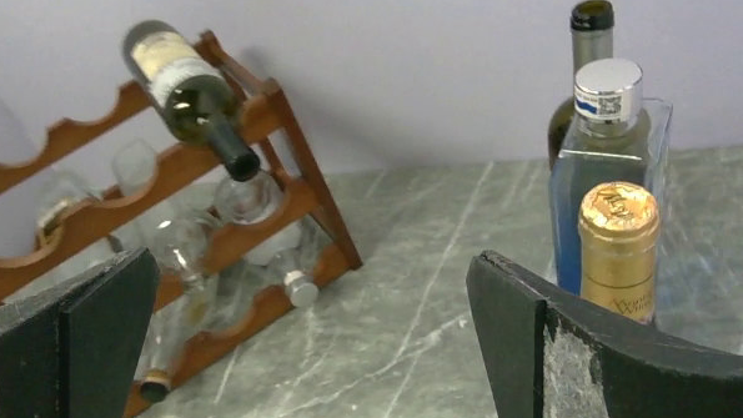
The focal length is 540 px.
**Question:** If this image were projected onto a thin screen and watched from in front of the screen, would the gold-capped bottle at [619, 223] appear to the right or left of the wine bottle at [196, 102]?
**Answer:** right

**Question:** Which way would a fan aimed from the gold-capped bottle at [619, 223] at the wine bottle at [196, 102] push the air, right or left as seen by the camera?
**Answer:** left

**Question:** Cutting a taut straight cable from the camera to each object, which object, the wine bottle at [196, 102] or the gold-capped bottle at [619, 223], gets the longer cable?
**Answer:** the wine bottle

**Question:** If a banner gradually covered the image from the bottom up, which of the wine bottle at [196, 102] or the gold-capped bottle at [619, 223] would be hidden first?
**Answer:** the gold-capped bottle

